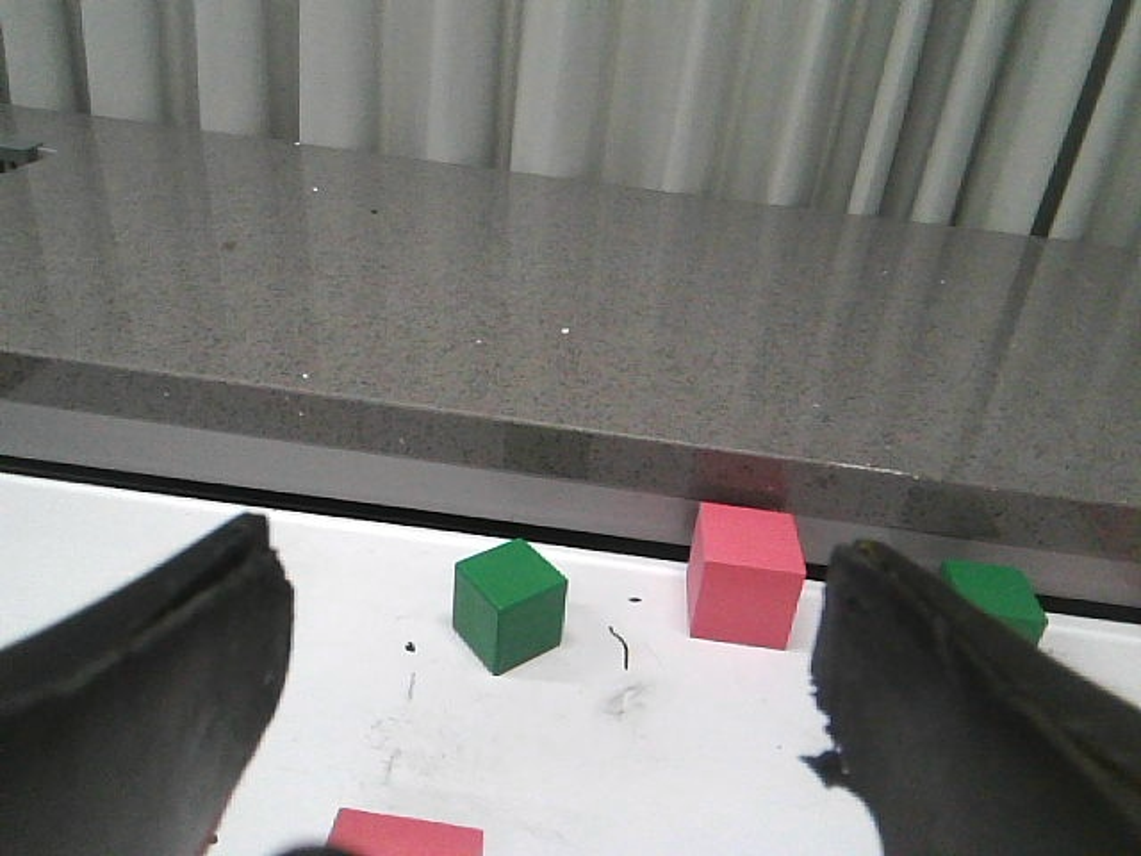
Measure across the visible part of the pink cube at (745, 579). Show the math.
Real size ≈ 8.2 cm
Endpoints: (736, 643), (755, 510)
Apparent size = √((755 − 736)² + (643 − 510)²) = 134 px
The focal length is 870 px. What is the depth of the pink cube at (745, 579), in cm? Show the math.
Depth = focal length × real size ÷ apparent size = 870 × 8.2 ÷ 134 = 53.2 cm
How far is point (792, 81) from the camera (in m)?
1.04
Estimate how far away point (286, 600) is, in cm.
10.4
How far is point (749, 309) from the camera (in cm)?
78.7
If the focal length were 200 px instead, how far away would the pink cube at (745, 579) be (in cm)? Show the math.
Depth = focal length × real size ÷ apparent size = 200 × 8.2 ÷ 134 = 12.2 cm
